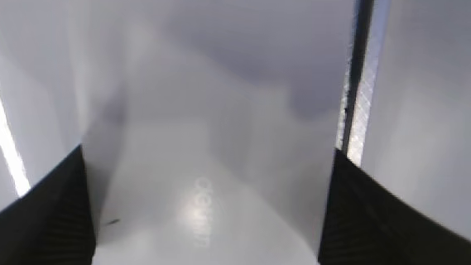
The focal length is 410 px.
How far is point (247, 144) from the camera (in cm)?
9.5
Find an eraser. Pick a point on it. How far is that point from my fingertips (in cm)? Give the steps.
Where the fingertips would meet: pixel (204, 165), depth ~ 12.1 cm
Eraser: pixel (210, 103), depth ~ 9.2 cm
Forward = object depth - fingertip depth = 9.2 - 12.1 = -2.9 cm
Right of the fingertips ~ 0.2 cm
Down from the fingertips ~ -2.0 cm
Total distance = sqrt(forward**2 + right**2 + down**2) = sqrt((-2.9)**2 + 0.2**2 + (-2.0)**2) = 3.5 cm
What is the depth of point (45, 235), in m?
0.08
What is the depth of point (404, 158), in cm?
15.8
